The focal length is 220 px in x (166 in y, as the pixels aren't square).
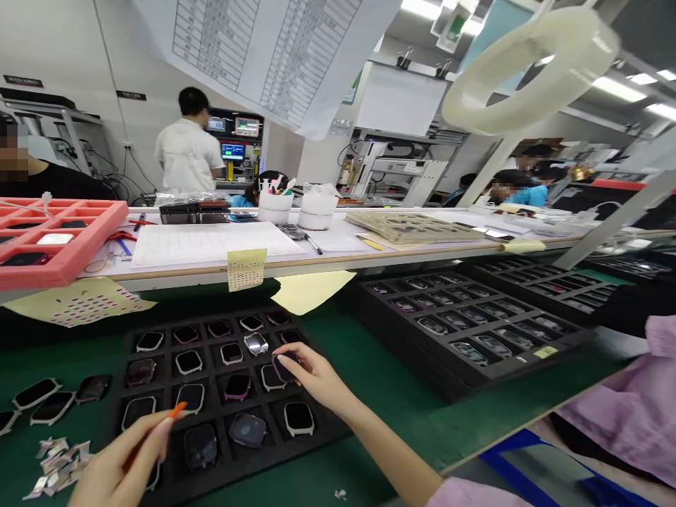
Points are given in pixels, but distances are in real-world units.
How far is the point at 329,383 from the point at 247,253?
0.258 m

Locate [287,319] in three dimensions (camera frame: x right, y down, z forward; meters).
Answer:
(-0.116, 0.206, 0.516)

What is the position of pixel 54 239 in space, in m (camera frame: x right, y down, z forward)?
(-0.411, -0.030, 0.222)

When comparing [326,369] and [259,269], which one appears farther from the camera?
[259,269]

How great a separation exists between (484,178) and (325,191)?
0.995 meters

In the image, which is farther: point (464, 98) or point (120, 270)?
point (464, 98)

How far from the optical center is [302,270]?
0.451 metres

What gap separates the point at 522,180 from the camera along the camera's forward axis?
212.1 cm

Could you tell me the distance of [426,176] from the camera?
1.299m

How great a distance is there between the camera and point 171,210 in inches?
17.07

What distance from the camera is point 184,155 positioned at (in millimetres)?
1249

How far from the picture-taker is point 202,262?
0.329 metres

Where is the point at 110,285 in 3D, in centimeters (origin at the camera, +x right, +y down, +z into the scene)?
(-32.1, 6.2, 24.2)

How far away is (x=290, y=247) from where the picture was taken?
0.451 metres

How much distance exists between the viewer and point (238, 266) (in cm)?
34.3

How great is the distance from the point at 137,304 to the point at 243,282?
0.186m

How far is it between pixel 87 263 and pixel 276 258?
0.992 feet

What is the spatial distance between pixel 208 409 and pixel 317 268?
0.352m

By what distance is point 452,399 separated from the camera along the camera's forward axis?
46.4 centimetres

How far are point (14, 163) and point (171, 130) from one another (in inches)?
35.06
